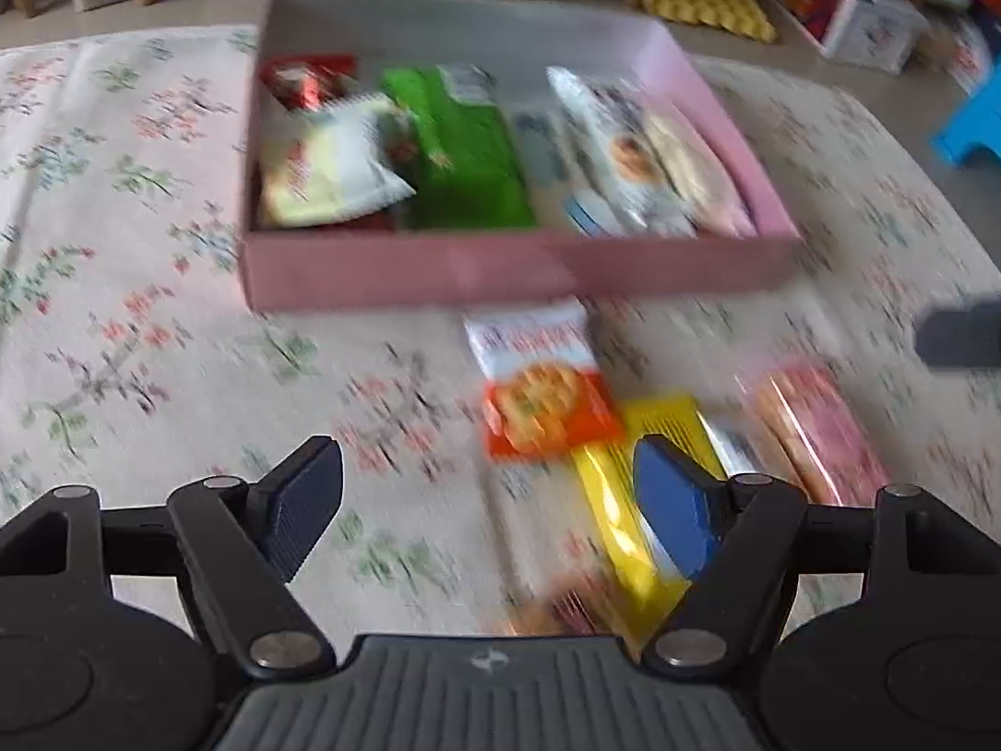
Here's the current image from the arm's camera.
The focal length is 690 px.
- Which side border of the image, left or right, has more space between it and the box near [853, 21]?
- Left.
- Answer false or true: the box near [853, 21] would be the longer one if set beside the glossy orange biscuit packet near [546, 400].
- True.
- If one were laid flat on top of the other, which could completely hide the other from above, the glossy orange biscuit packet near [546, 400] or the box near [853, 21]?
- The box.
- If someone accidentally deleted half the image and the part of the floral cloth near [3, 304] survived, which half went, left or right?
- Right.
